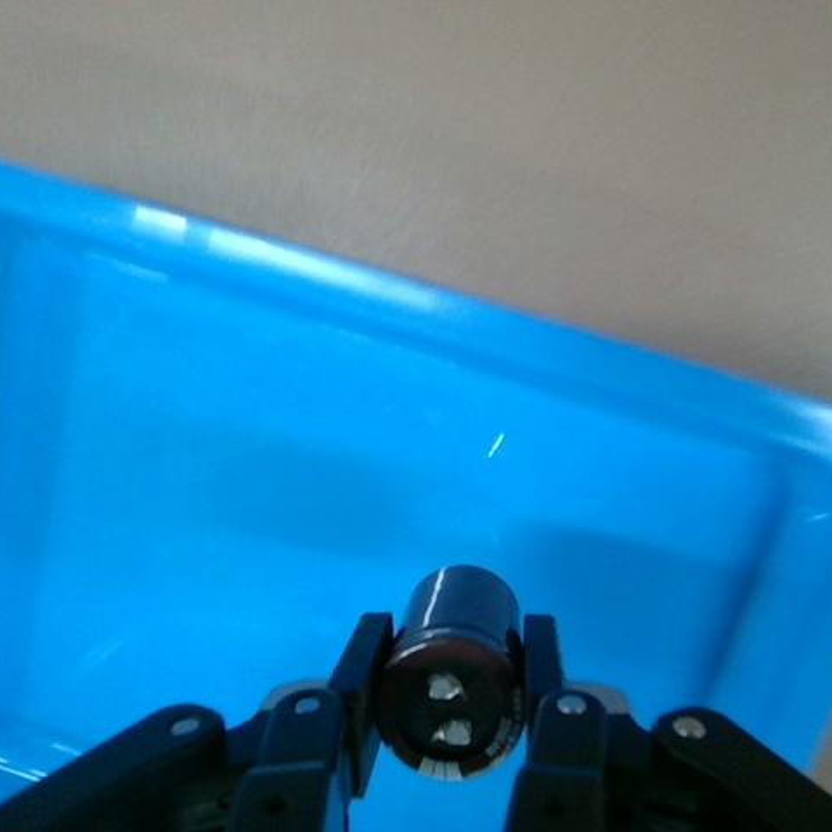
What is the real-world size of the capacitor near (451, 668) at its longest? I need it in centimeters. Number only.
4.8
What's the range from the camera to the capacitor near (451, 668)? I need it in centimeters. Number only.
13.2
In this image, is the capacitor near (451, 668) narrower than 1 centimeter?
no
